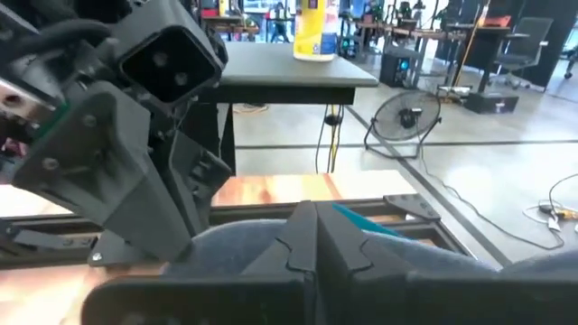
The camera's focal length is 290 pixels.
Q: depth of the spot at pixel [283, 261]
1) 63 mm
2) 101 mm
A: 1
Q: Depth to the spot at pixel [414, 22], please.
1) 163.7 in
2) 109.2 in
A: 1
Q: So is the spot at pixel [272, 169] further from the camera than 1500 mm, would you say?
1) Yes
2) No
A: 1
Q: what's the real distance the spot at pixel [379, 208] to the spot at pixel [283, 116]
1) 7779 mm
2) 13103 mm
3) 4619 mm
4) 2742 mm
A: 4
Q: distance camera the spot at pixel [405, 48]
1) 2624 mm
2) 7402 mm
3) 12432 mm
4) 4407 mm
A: 4
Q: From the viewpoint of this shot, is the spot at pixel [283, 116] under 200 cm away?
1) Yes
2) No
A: 2
